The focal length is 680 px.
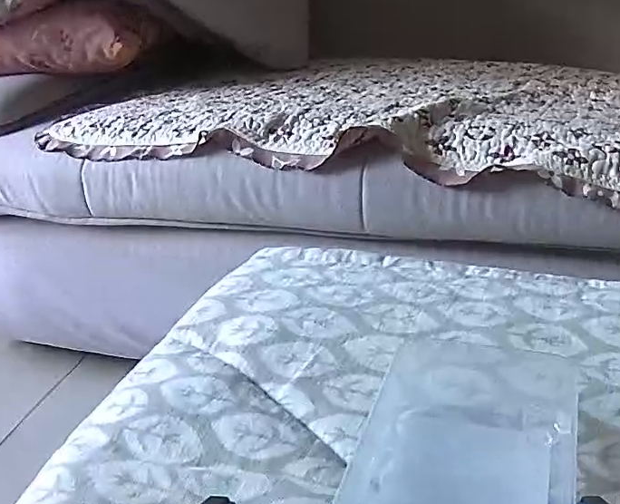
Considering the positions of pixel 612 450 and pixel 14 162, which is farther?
pixel 14 162

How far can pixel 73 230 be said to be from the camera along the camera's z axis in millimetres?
747

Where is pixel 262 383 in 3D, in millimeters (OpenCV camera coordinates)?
(-16, 44, 227)

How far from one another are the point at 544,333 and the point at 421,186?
1.162 ft

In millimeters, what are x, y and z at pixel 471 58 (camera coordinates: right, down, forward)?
(256, -325, 1068)

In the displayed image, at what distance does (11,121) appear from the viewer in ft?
2.625

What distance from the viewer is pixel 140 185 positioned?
2.249 feet

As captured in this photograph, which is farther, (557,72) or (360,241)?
(557,72)

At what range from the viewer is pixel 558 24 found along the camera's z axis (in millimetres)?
1008

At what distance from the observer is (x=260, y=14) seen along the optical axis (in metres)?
0.960

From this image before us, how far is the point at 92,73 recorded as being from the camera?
0.866m

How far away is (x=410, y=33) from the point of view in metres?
1.089

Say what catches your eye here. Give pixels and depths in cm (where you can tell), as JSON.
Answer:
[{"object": "grey sofa", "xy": [478, 203], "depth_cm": 56.4}, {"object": "clear plastic box", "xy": [460, 493]}]

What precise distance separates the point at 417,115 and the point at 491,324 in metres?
0.436

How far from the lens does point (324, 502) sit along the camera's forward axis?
0.175m

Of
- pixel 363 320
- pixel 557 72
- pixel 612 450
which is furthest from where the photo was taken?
pixel 557 72

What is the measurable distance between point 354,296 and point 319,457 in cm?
9.4

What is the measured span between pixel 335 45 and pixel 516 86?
1.337ft
